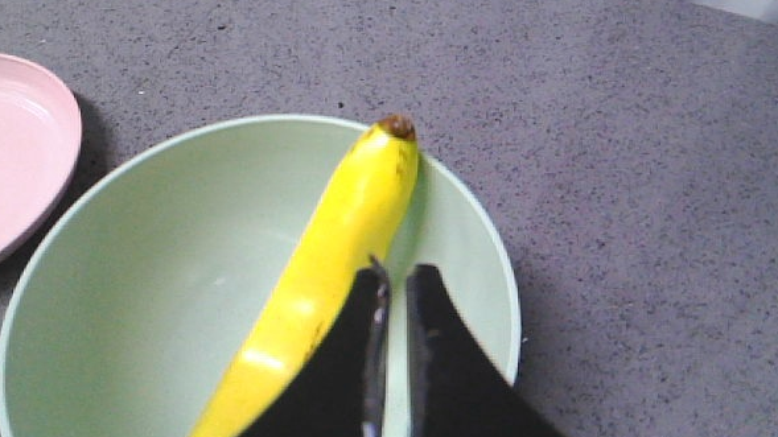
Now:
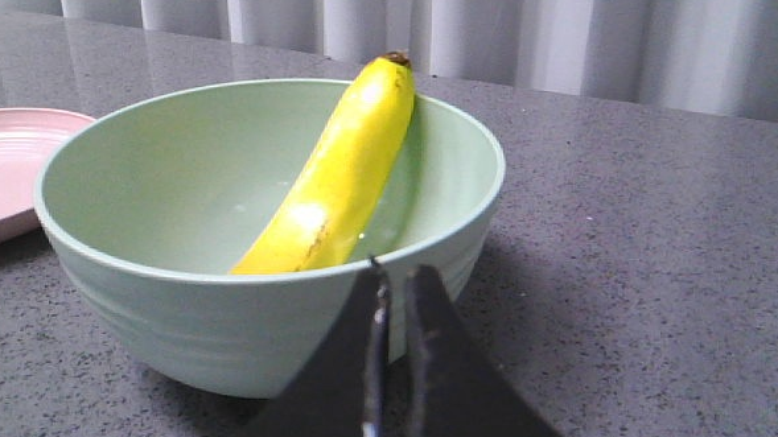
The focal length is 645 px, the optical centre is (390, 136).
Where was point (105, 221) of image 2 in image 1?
[81, 339]
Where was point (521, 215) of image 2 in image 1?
[529, 210]
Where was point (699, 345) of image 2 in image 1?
[694, 416]
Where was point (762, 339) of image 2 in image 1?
[757, 408]
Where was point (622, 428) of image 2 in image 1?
out of view
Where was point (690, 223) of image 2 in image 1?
[707, 222]
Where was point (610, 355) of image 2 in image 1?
[606, 433]
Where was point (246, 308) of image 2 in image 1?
out of view
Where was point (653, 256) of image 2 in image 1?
[663, 277]
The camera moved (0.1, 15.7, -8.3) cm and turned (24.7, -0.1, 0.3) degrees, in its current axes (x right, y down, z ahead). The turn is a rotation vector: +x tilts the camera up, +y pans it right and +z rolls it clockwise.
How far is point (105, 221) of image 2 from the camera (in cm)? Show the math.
Match in image 1: (81, 339)
Lens distortion: small
Corrected for the turn = (81, 339) rotated by (-24.7, 0.1, -0.3) degrees = (-4, 722)
Parallax in y = 722 − 221 = 501 px
Pixels from centre = 722 − 136 = 586 px
Depth = (focal length × move down − pixels from centre × move ahead) / parallax = (645 × 15.7 − 586 × (-8.3)) / 501 = (10126.5 − (-4863.8)) / 501 = 14990.3 / 501 = 29.9 cm
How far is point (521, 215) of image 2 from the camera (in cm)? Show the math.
Match in image 1: (529, 210)
Lens distortion: small
Corrected for the turn = (529, 210) rotated by (-24.7, 0.1, -0.3) degrees = (554, 526)
Parallax in y = 526 − 215 = 311 px
Pixels from centre = 526 − 136 = 390 px
Depth = (focal length × move down − pixels from centre × move ahead) / parallax = (645 × 15.7 − 390 × (-8.3)) / 311 = (10126.5 − (-3237)) / 311 = 13363.5 / 311 = 43.0 cm
